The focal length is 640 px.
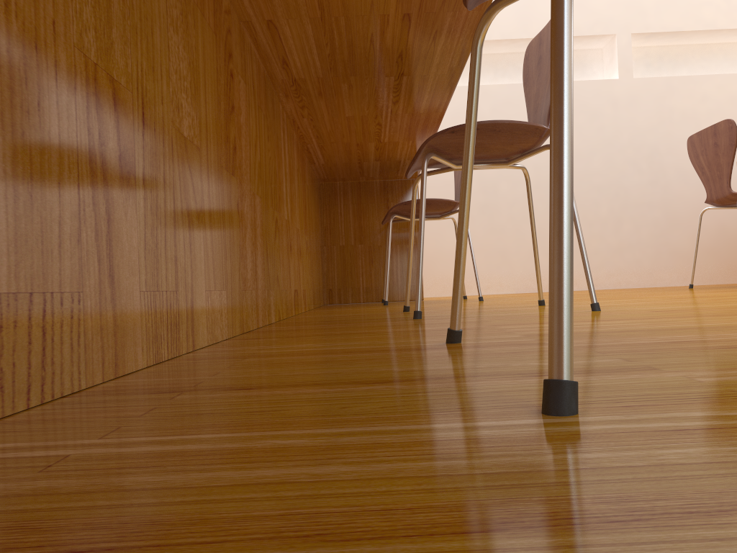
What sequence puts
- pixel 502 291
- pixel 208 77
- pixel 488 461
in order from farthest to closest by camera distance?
1. pixel 502 291
2. pixel 208 77
3. pixel 488 461

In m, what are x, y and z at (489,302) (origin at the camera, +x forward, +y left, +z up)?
(2.14, -0.41, -0.09)

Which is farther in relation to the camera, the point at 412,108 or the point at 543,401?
the point at 412,108

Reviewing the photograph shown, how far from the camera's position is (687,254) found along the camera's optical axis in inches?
144

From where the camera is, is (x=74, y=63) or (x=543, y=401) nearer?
(x=543, y=401)

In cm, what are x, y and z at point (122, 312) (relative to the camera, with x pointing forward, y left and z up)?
(55, 21, -3)

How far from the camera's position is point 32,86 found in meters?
0.42

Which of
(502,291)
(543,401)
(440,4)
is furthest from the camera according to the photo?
(502,291)

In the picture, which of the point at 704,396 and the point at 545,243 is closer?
the point at 704,396

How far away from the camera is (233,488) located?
0.71ft

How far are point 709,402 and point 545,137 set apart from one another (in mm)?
1133

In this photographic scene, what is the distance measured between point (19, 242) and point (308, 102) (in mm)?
1344

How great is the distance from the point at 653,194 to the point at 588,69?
0.87 meters

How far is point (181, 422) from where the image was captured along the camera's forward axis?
0.33 meters

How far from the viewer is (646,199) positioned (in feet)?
12.0

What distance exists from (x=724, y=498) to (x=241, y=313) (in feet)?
3.02

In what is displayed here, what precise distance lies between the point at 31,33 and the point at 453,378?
0.36 meters

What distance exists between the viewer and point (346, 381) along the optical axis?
0.46m

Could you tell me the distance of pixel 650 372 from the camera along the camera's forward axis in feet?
1.42

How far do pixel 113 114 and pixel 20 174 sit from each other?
0.17 m

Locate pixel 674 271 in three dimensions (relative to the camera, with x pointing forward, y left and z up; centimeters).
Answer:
(365, -175, 3)

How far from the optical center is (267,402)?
1.26 feet

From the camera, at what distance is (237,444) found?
278mm
